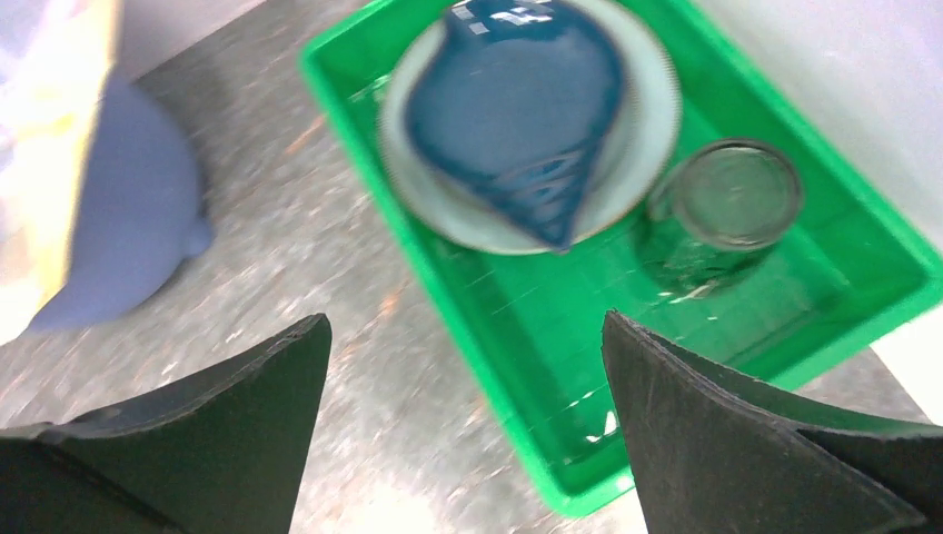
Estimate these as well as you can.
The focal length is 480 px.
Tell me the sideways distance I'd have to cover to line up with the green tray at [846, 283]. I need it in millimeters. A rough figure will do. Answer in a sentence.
The lateral offset of the green tray from the gripper fingertips is 244 millimeters right.

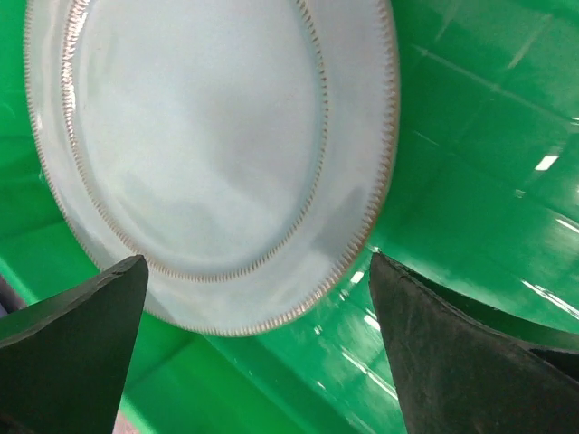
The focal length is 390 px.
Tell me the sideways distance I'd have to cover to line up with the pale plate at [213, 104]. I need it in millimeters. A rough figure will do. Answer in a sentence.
The lateral offset of the pale plate from the gripper fingertips is 20 millimeters left.

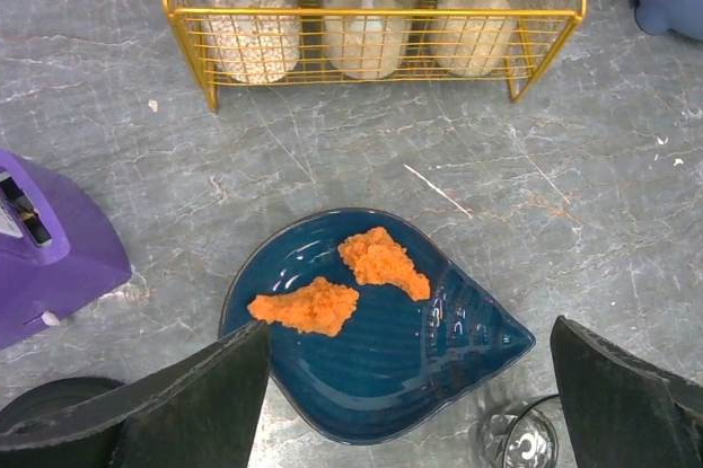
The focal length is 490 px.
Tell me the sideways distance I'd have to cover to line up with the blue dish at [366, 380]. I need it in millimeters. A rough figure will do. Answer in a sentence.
The lateral offset of the blue dish at [366, 380] from the gripper fingertips is 34 millimeters left.

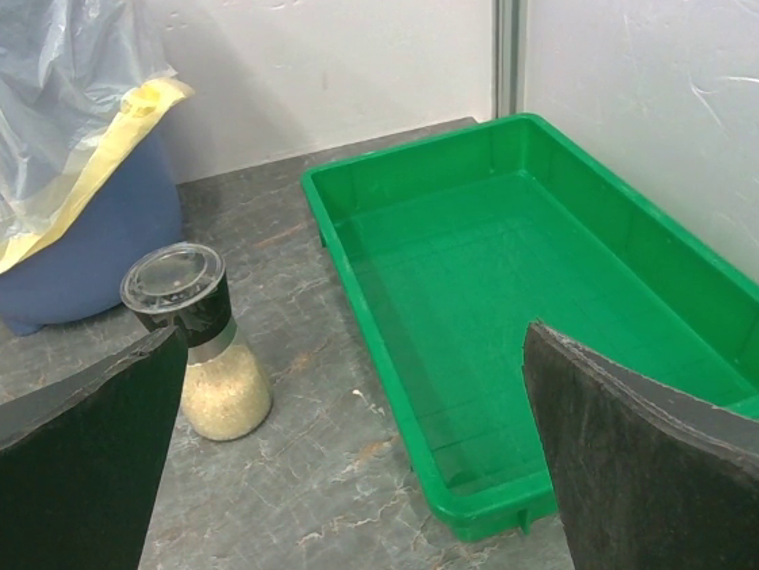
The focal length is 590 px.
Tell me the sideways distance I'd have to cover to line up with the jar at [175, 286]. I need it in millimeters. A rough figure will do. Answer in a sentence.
The lateral offset of the jar at [175, 286] from the gripper fingertips is 103 millimeters left.

